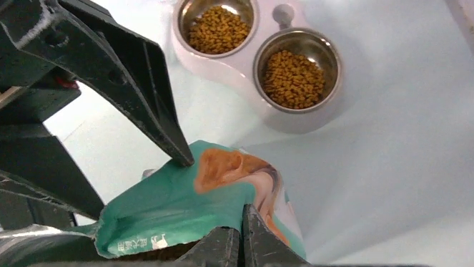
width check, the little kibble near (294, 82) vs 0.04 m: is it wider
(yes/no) yes
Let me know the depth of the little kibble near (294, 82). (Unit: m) 0.472 m
